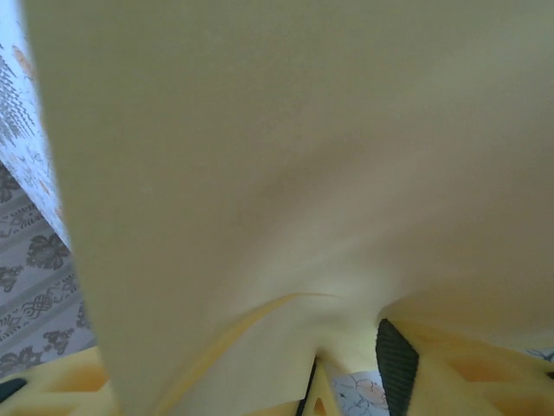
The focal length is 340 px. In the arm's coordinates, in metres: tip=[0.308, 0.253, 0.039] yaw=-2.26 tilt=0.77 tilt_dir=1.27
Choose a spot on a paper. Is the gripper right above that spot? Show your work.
Paper: at (286, 173)
Spot straight below the gripper: (336, 278)
Error right in the image ≈ -0.021 m
Error up in the image ≈ 0.032 m
Image right, in the arm's axes = (cos(yaw), sin(yaw)) = (cos(-2.26), sin(-2.26)) = (-0.636, -0.772)
Image up, in the arm's axes = (-sin(yaw), cos(yaw)) = (0.772, -0.636)
Move = error right × image right + error up × image up = -0.021 × (-0.636, -0.772) + 0.032 × (0.772, -0.636) = (0.038, -0.004) m
Goal = tip + move = (0.308, 0.253) + (0.038, -0.004) = (0.346, 0.249) m
Length of the move = √(0.038² + (-0.004)²) = 0.038 m
Lined up (within 0.02 m)? 0.038 ≥ 0.02, so no
